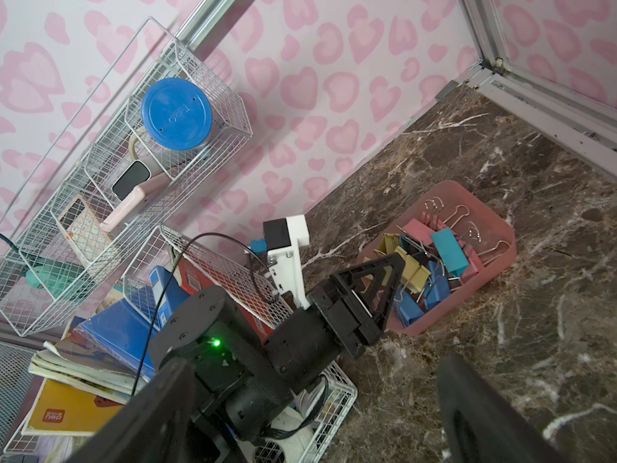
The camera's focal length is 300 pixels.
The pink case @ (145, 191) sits 0.365 m from the camera.
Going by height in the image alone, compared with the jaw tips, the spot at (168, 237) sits higher.
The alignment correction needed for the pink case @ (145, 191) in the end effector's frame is 0.208 m to the left and 0.060 m down.
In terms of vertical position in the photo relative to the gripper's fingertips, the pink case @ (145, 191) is further up.
